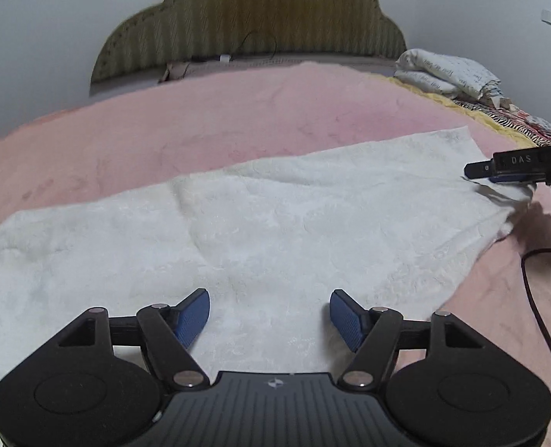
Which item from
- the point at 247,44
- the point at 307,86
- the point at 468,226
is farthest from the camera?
the point at 247,44

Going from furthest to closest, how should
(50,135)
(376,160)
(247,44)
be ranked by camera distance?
(247,44) > (50,135) > (376,160)

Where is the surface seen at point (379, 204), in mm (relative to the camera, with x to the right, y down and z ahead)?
(87, -16, 231)

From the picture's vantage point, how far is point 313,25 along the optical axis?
1407 millimetres

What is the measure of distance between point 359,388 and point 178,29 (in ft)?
4.94

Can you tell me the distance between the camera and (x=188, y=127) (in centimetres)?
38.3

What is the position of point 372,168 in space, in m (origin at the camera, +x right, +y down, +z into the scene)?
(0.097, -0.056, 0.275)

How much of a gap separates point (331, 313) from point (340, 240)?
70 mm

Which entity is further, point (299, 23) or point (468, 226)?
point (299, 23)

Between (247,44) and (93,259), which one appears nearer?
(93,259)

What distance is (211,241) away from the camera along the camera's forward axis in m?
0.20

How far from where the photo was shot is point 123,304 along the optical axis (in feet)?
0.50

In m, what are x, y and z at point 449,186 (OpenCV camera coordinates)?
(0.180, -0.039, 0.259)

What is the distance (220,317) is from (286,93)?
470mm

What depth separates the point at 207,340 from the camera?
142 millimetres

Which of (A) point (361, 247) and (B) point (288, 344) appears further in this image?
(A) point (361, 247)

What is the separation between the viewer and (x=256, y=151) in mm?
318

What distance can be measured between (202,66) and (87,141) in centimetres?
86.6

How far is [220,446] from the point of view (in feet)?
0.14

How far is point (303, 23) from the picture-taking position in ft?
4.51

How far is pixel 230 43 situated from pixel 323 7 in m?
0.63

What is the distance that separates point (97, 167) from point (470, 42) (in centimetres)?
222.1

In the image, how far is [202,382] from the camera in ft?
0.20
